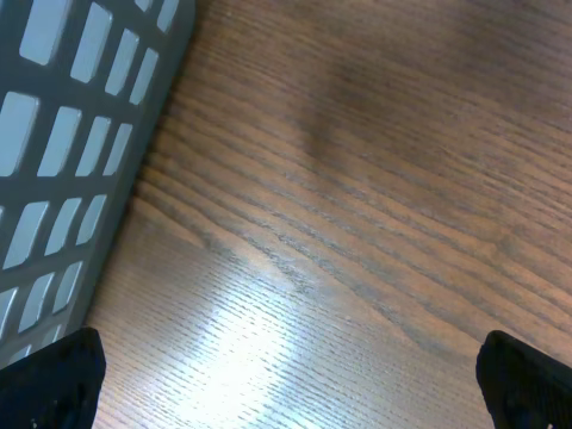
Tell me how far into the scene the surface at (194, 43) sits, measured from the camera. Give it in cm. 23.2
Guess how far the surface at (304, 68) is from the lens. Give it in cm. 22.2
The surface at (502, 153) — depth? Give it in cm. 20.8
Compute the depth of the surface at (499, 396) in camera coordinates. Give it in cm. 8.5
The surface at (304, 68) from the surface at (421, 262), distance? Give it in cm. 12.9
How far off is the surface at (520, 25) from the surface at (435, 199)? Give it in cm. 10.2
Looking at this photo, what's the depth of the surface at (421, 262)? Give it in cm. 21.7
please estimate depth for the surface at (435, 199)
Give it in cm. 21.5
